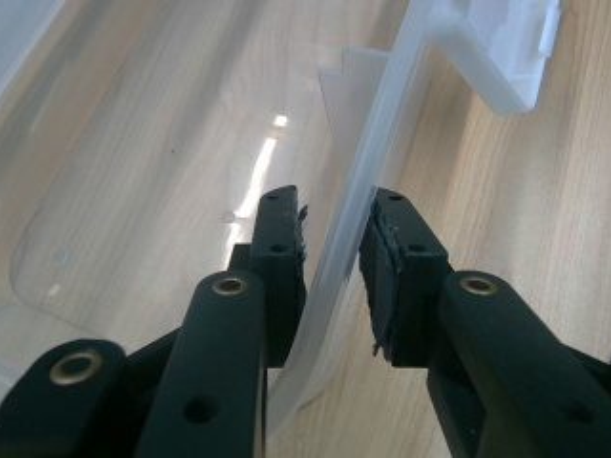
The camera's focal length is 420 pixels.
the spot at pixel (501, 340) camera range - 63 millimeters
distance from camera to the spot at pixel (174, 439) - 48 millimeters
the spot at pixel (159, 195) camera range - 209 millimeters
